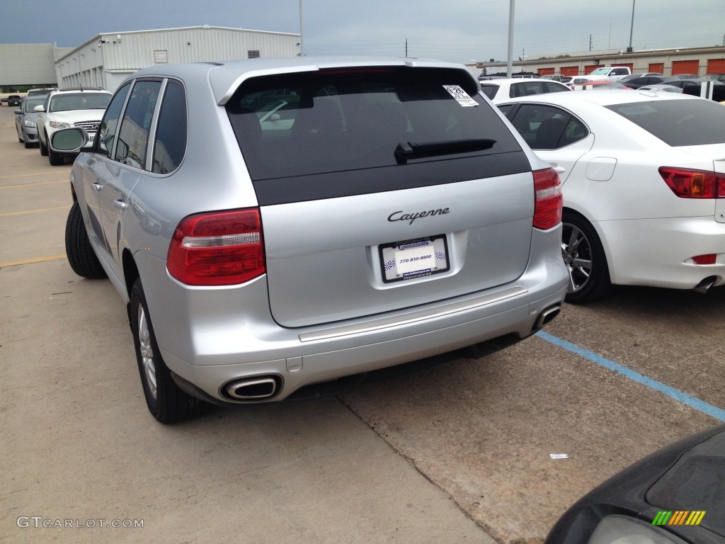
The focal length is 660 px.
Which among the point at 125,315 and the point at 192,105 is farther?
the point at 125,315

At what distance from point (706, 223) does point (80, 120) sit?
14590 millimetres

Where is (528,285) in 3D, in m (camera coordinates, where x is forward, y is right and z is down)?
(3.26, 0.82, 0.07)

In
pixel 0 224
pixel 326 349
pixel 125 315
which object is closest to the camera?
pixel 326 349

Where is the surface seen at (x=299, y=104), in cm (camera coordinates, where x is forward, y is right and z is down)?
(297, -28, -75)

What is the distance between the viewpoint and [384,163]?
2.91m

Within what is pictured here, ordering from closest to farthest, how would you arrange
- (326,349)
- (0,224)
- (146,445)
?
(326,349) < (146,445) < (0,224)

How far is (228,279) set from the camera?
2646 millimetres

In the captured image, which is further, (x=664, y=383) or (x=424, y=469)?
(x=664, y=383)

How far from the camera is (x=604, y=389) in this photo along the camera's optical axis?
3799mm

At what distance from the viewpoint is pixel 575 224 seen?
5035mm

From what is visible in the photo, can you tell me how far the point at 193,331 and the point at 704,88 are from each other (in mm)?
14721

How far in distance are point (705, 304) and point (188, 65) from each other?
13.7ft

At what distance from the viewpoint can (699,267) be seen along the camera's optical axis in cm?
433

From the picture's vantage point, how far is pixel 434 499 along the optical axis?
2.83 meters

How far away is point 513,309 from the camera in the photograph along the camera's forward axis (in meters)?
3.16

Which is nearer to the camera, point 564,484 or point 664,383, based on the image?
point 564,484

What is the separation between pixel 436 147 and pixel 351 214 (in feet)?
1.90

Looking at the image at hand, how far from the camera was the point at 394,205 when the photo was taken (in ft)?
9.27

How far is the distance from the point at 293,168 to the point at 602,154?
2965 millimetres

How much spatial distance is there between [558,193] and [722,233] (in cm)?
156

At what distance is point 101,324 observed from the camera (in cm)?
504

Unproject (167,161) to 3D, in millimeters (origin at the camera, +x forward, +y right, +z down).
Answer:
(3150, -928, -524)
